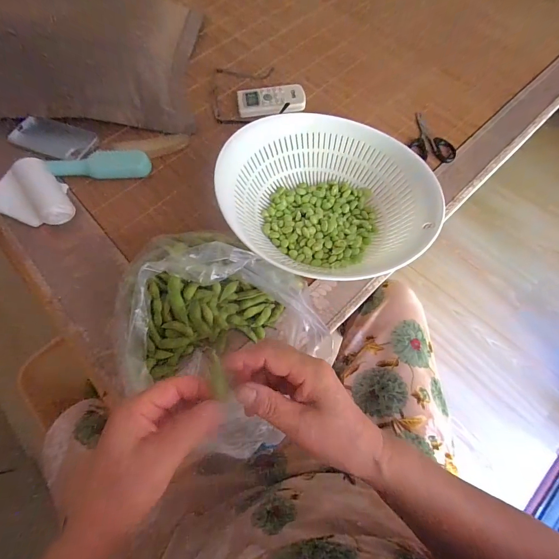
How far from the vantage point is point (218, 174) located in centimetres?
40.6

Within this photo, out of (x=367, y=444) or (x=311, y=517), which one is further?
(x=311, y=517)

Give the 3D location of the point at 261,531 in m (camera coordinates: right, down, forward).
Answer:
(-0.019, 0.261, 0.322)

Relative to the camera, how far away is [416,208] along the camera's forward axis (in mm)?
412

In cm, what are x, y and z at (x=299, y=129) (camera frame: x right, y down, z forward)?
(2.9, -22.3, 46.5)

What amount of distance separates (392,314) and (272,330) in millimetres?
182

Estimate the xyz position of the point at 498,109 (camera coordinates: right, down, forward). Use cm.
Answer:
(41.5, -32.3, 59.1)

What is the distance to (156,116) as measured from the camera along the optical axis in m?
0.567

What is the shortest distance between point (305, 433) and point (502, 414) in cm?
87.2

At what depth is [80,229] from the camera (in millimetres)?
489

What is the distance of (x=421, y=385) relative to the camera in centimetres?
41.9

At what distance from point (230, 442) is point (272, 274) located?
20.0 cm

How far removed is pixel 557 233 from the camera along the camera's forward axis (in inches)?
41.68

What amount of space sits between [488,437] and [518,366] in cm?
21.9

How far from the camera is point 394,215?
44.7 cm

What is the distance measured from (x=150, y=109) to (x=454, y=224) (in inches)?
36.72

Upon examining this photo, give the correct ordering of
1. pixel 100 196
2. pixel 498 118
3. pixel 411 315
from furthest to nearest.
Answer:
pixel 498 118 > pixel 100 196 > pixel 411 315

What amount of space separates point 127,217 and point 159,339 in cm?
22.2

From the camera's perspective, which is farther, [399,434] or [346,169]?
[346,169]

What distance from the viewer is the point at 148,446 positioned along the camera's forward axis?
0.759 ft

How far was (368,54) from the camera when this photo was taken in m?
0.662

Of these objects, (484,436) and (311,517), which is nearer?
(311,517)

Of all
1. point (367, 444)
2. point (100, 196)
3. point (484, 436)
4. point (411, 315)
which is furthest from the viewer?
point (484, 436)
